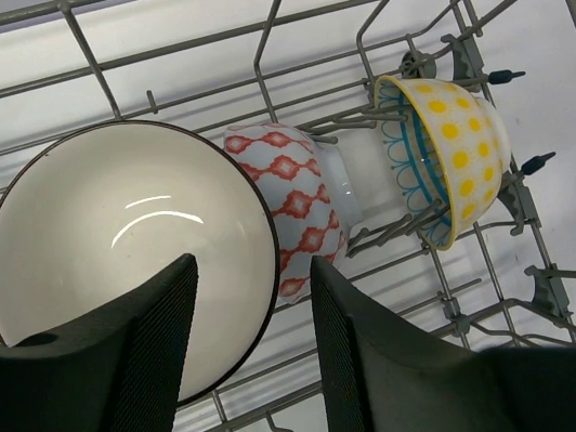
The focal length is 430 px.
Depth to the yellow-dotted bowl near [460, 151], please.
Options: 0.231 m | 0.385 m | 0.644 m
0.231 m
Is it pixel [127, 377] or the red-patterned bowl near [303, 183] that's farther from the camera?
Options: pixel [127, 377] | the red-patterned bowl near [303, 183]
the red-patterned bowl near [303, 183]
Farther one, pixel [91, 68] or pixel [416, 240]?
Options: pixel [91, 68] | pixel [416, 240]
pixel [416, 240]
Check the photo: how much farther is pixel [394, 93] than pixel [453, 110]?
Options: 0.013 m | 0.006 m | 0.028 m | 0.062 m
0.062 m
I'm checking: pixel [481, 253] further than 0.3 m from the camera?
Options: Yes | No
Yes
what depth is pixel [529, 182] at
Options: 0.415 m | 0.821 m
0.415 m
